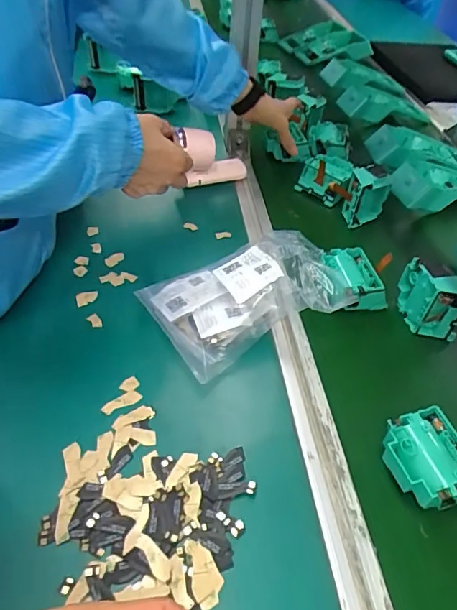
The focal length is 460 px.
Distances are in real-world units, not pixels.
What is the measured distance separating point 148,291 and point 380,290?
27.1 centimetres

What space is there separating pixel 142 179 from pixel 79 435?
0.826 feet

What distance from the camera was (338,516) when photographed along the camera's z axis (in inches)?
14.99

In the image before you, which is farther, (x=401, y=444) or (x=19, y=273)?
(x=19, y=273)

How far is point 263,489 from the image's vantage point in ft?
1.276

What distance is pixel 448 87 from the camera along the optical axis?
1.283m

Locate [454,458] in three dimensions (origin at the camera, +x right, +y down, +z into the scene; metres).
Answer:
(0.194, 0.132, 0.396)

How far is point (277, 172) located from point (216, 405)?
1.580ft

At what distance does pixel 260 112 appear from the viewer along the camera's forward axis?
681 millimetres

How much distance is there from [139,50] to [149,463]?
0.528 metres

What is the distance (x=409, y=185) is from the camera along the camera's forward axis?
0.693 m

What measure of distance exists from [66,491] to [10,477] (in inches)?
2.17

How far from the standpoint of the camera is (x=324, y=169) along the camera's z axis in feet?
2.309

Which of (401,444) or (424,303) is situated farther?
(424,303)

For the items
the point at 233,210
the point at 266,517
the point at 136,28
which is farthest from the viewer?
the point at 233,210

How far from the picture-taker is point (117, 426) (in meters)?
0.429

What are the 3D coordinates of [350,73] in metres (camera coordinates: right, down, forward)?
(0.277, -0.527, 1.030)

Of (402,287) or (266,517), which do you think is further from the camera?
(402,287)

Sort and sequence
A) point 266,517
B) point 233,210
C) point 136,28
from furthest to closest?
point 233,210 > point 136,28 > point 266,517

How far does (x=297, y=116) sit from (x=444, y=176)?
27.0 centimetres

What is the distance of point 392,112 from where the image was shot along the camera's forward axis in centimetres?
93.2

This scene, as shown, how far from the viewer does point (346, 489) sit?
0.399 meters

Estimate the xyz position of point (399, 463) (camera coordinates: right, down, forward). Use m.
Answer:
(0.146, 0.135, 0.395)
